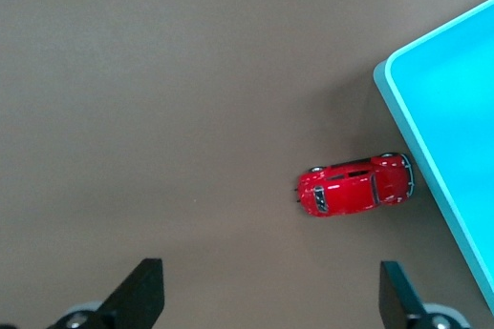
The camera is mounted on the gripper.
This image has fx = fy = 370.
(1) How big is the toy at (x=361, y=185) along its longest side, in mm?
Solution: 109
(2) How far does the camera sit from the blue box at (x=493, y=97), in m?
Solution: 0.349
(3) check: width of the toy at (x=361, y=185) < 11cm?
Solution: yes
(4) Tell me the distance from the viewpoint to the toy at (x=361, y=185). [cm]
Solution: 33.2
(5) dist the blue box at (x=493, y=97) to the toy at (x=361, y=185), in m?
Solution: 0.153
